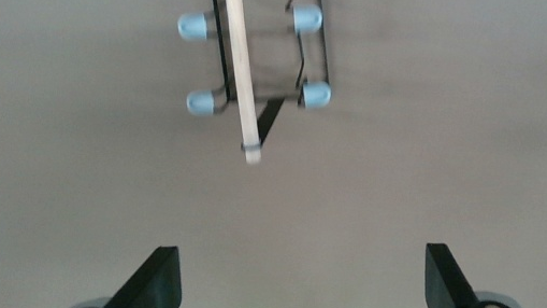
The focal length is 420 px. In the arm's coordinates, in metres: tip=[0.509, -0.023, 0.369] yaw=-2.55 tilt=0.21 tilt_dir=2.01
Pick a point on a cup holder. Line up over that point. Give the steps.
Cup holder: at (255, 17)
Spot straight below the gripper: (332, 55)
Gap right in the image ≈ -0.095 m
Gap up in the image ≈ 0.048 m
Image right, in the arm's axes = (cos(yaw), sin(yaw)) = (cos(-2.55), sin(-2.55)) = (-0.830, -0.558)
Image up, in the arm's axes = (-sin(yaw), cos(yaw)) = (0.558, -0.830)
Move = gap right · image right + gap up · image up = -0.095 · (-0.830, -0.558) + 0.048 · (0.558, -0.830) = (0.106, 0.013) m
Goal = tip + move = (0.509, -0.023) + (0.106, 0.013) = (0.615, -0.010) m
Length of the move = √(0.106² + 0.013²) = 0.107 m
Lined up already (within 0.02 m)? 0.107 ≥ 0.02, so no
